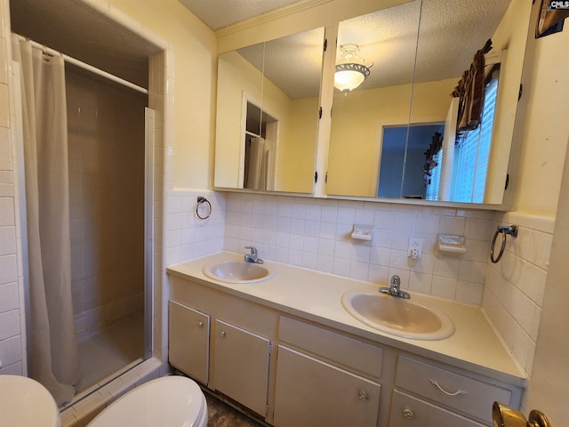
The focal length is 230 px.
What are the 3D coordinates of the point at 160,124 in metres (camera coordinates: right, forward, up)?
(-0.75, 1.41, 0.53)

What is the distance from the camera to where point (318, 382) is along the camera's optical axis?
1061 mm

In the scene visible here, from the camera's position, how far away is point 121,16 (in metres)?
1.14

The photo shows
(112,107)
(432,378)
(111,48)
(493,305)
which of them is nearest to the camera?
(432,378)

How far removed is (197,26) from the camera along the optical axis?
1.54 m

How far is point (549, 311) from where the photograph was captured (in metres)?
0.41

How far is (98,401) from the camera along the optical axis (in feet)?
4.01

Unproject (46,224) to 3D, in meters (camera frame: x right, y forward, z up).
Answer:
(-1.22, 1.20, -0.06)

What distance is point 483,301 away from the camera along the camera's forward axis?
1.17 meters

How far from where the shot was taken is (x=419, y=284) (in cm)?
130

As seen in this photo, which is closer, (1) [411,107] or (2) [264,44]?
(1) [411,107]

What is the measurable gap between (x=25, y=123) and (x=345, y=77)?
157 cm

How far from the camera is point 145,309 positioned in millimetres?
1533

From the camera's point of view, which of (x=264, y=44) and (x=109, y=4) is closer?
(x=109, y=4)

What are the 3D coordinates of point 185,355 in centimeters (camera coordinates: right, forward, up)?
(-63, 148, -90)

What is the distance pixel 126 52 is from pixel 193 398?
6.13ft

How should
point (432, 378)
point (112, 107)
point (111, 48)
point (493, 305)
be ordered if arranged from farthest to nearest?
1. point (112, 107)
2. point (111, 48)
3. point (493, 305)
4. point (432, 378)

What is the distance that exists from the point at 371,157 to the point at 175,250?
53.2 inches

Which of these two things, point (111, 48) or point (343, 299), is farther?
point (111, 48)

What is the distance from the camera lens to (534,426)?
1.28 ft

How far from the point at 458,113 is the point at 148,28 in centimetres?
166

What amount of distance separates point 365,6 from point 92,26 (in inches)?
55.8

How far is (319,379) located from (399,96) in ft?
4.73
